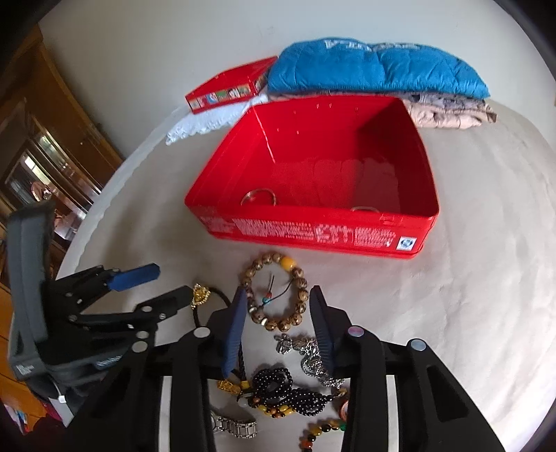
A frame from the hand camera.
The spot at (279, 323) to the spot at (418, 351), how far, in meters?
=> 0.136
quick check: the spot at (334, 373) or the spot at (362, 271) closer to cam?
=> spot at (334, 373)
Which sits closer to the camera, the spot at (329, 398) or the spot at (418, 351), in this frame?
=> spot at (418, 351)
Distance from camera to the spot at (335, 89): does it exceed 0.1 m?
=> yes
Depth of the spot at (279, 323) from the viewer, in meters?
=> 0.182
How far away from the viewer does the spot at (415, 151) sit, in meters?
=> 0.191
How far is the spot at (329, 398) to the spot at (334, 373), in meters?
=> 0.110
